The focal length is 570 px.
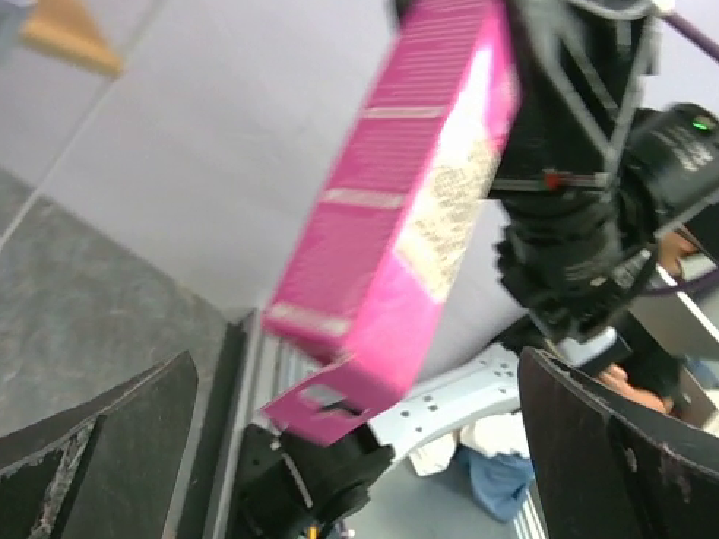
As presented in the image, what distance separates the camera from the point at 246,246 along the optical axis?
715 millimetres

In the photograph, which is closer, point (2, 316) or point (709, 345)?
point (2, 316)

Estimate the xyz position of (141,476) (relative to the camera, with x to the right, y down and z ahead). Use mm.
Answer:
(-42, 40, 109)

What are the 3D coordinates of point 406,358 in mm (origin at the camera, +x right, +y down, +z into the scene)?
(12, 22, 142)

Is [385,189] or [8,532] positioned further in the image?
[385,189]

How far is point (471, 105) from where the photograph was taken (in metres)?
0.161

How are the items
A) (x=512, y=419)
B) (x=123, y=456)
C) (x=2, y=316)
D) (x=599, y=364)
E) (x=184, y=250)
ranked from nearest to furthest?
1. (x=123, y=456)
2. (x=2, y=316)
3. (x=599, y=364)
4. (x=184, y=250)
5. (x=512, y=419)

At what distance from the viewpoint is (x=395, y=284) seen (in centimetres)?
13.7

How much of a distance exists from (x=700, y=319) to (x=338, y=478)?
0.792 metres

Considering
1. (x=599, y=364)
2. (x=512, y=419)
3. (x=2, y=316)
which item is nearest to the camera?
(x=2, y=316)

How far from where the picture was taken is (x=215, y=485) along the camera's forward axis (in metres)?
0.516

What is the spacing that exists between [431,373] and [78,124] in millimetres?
557

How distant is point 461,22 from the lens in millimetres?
169

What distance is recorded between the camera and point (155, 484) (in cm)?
11.6

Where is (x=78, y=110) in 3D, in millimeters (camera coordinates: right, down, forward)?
(-298, -169, 611)

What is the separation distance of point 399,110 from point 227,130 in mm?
524

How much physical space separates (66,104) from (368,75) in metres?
0.322

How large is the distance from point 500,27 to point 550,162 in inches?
2.48

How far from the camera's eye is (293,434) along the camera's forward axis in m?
0.460

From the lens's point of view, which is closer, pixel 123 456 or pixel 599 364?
pixel 123 456

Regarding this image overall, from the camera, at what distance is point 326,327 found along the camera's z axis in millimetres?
128

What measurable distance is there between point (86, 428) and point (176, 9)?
0.581m

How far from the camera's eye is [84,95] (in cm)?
60.6
